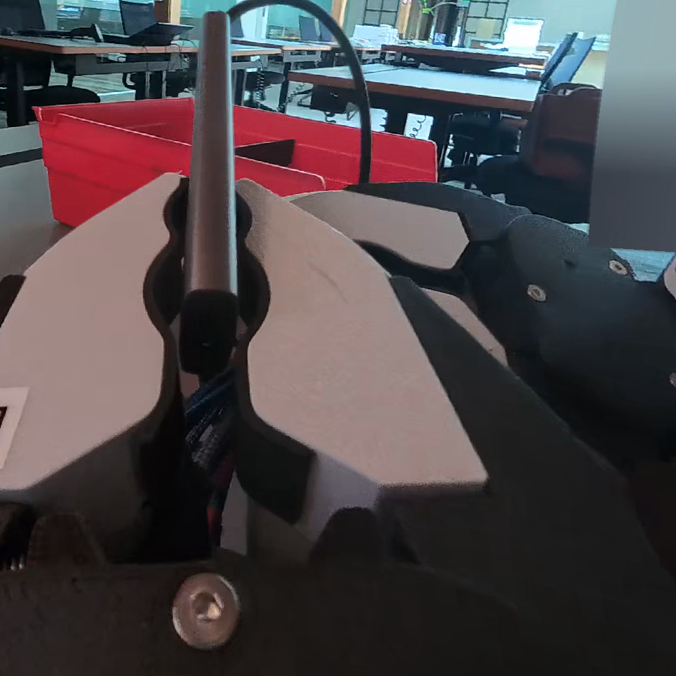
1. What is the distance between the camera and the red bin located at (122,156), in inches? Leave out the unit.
15.2
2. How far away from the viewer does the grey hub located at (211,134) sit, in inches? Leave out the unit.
4.2
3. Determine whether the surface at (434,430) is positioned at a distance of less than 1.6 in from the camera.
no
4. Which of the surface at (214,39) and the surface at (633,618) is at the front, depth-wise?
surface at (633,618)
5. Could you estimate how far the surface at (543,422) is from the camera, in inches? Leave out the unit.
3.3
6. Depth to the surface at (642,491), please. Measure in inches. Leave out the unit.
9.0
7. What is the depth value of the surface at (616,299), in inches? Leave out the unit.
7.6
